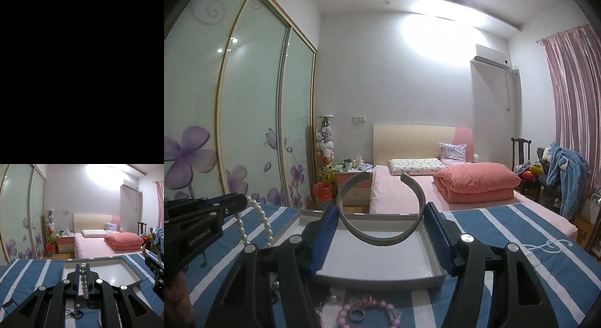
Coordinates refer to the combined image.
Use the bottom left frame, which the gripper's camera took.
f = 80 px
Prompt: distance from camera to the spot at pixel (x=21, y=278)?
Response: around 0.9 feet

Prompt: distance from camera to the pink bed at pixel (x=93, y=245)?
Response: around 4.8 feet

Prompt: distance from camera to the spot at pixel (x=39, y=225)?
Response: around 5.6 feet

